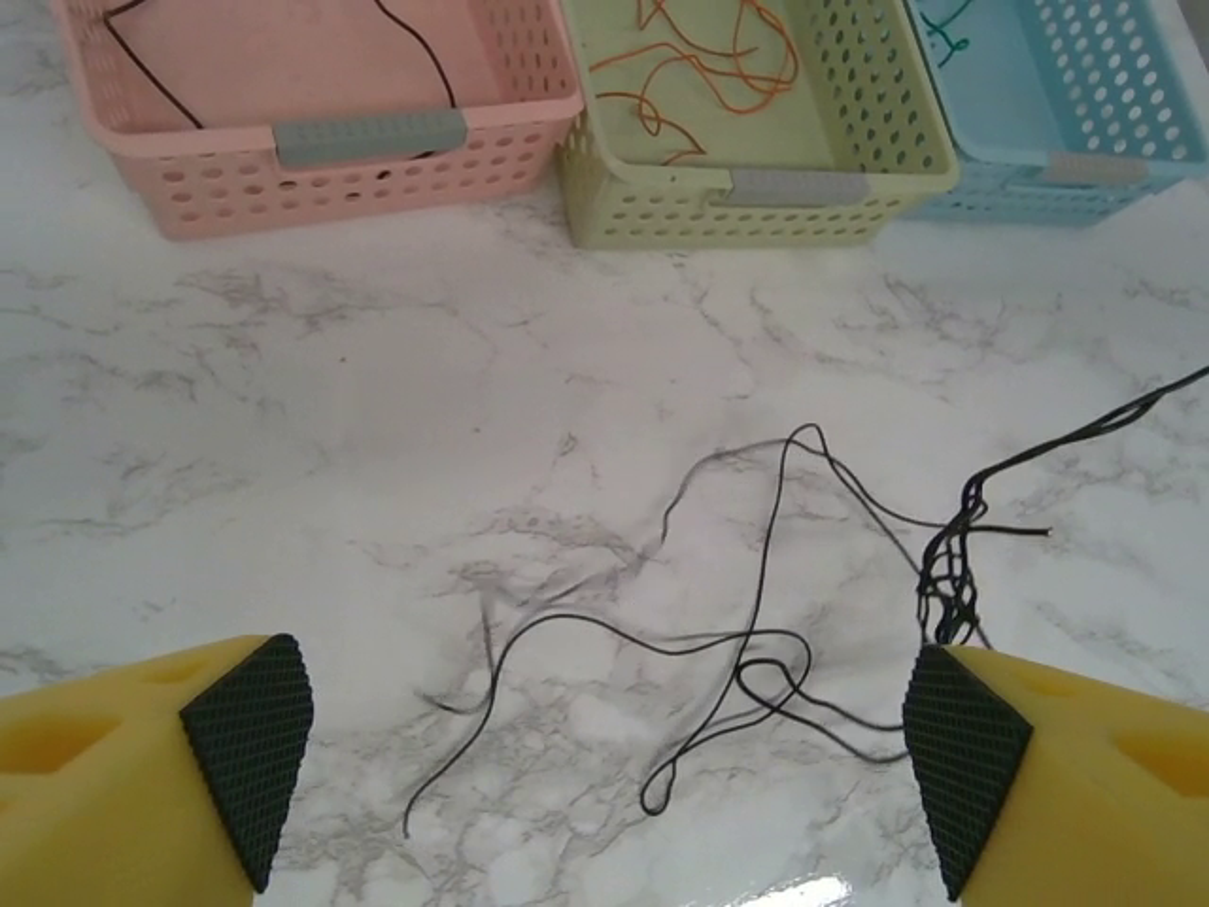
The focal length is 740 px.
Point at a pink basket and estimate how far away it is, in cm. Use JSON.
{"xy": [322, 102], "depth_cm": 39.4}
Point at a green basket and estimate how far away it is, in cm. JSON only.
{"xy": [851, 150], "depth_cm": 47.0}
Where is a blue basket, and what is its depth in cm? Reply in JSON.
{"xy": [1068, 112], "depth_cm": 55.3}
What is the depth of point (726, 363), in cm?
42.1
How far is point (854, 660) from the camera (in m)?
0.389
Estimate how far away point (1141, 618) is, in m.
0.450
